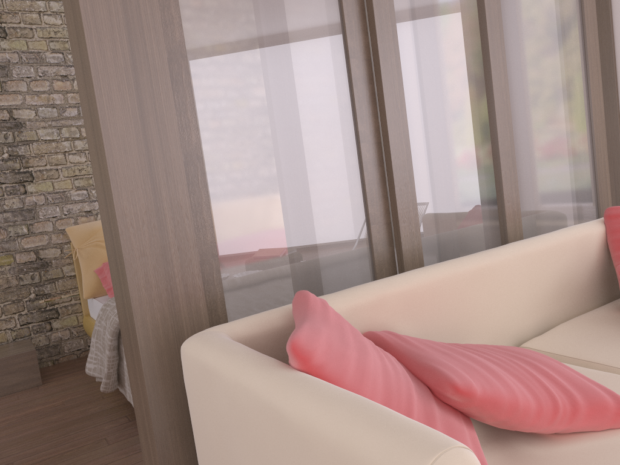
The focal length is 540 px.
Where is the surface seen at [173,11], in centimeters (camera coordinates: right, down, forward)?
(-40, -64, 156)

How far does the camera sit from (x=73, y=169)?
3963mm

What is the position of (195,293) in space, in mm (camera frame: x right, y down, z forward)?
(-319, 171, 1494)

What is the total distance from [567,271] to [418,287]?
766 mm

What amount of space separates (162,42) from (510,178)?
1.49m

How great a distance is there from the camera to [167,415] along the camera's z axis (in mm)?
1456

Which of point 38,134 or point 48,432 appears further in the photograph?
point 38,134

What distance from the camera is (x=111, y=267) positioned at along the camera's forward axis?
1535 mm

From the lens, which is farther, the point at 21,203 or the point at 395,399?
the point at 21,203

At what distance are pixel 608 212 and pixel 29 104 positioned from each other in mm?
3680

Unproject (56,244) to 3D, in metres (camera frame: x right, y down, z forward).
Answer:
(-1.84, 0.09, 3.91)

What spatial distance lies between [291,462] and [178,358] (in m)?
0.69

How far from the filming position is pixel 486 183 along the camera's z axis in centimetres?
225

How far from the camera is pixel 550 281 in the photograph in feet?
6.49

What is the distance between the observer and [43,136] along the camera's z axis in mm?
3857

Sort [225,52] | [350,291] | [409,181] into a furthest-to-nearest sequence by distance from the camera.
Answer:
1. [409,181]
2. [225,52]
3. [350,291]

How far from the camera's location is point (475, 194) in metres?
2.21

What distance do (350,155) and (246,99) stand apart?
0.44m

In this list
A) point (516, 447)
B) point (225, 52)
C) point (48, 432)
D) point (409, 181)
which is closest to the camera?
point (516, 447)

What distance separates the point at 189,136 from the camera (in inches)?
62.7

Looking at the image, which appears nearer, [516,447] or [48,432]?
[516,447]

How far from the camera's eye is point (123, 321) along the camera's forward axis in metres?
1.52

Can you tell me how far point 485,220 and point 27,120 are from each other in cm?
323
